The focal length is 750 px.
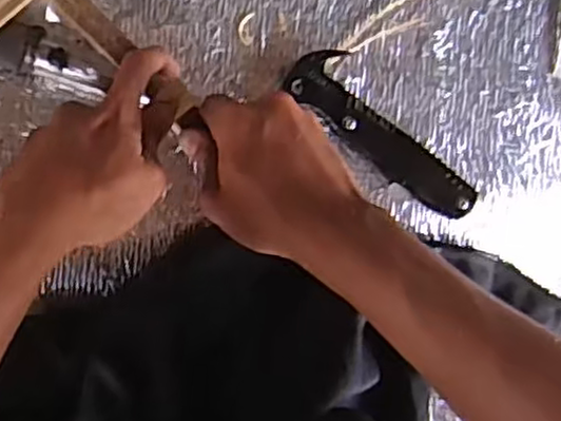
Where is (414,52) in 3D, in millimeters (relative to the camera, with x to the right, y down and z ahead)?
(95, -115, 550)

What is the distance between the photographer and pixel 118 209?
408 mm

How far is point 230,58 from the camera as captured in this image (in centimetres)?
52.8

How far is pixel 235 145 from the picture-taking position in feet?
1.419

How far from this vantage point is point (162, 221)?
1.722 ft

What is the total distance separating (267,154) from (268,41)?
13.7 cm

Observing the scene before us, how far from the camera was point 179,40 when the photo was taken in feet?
1.711

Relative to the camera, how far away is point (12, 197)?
0.377m

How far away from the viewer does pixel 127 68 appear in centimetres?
45.9

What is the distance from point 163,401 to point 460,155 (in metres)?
0.278

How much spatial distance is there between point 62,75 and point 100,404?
21.1 centimetres

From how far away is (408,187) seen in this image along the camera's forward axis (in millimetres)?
550

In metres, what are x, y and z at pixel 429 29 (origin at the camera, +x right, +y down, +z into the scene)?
(0.106, -0.132, 0.552)

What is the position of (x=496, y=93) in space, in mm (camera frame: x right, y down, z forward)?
(155, -86, 561)

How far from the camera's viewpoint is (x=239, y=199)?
431mm
